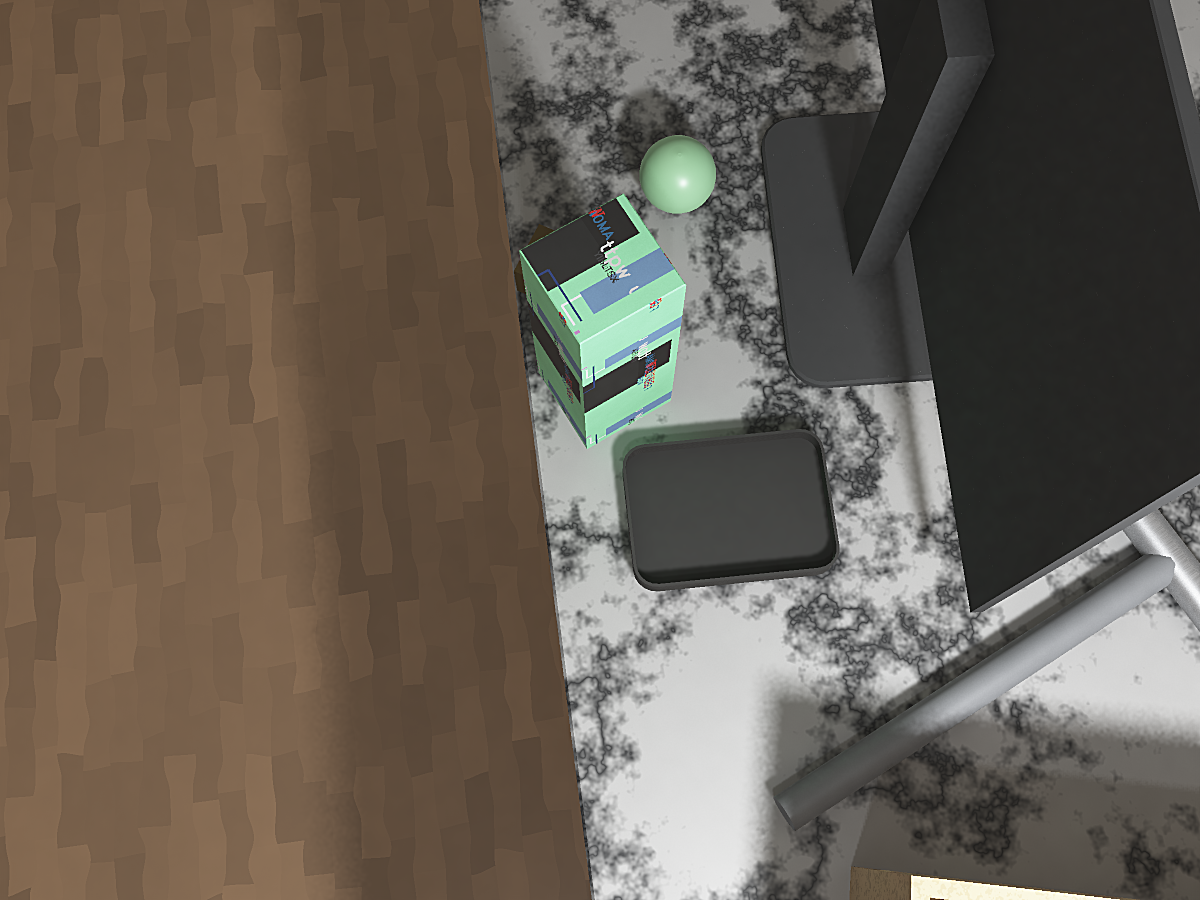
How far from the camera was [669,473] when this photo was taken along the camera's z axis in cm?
87.5

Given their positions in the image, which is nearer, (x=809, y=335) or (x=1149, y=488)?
(x=1149, y=488)

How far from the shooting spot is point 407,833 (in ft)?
5.143

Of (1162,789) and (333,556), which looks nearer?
(1162,789)

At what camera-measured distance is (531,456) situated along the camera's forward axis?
171.2 cm

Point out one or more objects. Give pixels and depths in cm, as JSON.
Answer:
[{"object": "box", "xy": [604, 318], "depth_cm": 69.7}, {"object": "monitor", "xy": [1011, 262], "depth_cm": 65.5}]

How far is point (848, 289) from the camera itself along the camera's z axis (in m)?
0.908

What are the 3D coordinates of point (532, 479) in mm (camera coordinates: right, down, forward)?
(-93, 41, 1702)

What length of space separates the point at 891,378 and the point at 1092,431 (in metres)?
0.325

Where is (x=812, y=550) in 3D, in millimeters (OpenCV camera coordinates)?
(147, 70, 858)

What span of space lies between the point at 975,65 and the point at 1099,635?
0.402m

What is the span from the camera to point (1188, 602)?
32.61 inches

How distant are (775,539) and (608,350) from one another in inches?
8.45

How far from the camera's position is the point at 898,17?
32.91 inches

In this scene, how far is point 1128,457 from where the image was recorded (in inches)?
20.90

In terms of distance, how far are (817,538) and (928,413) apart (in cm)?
12.6

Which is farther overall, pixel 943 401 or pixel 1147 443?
pixel 943 401

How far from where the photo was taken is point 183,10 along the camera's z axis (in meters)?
1.931
